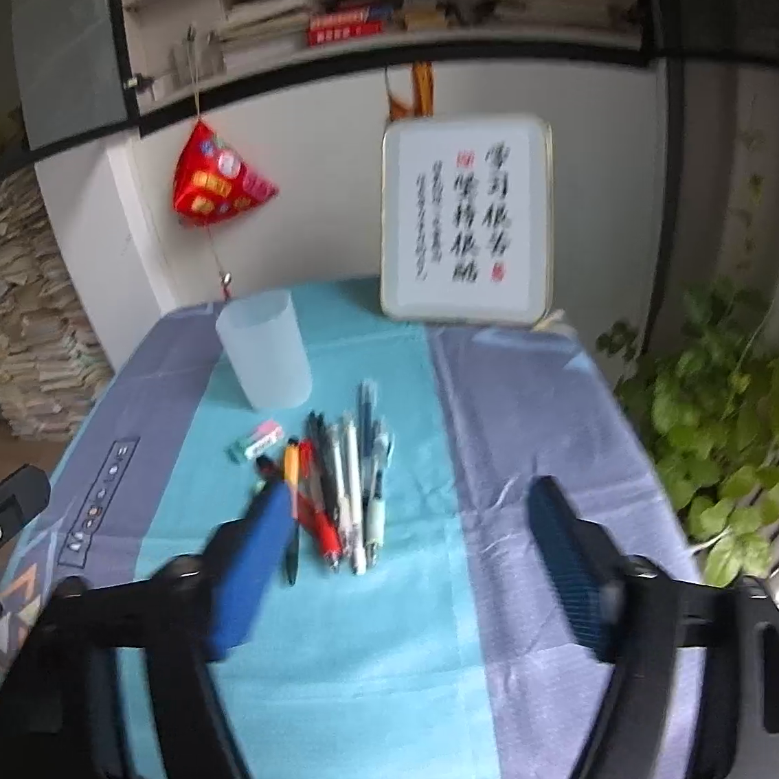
How long is the frosted cup from one end to the other? [cm] Tell me briefly.
Around 10.9 cm, longest side.

From the camera's point of view, which is nearer: the framed calligraphy board or the frosted cup? Tell me briefly.
The frosted cup is in front.

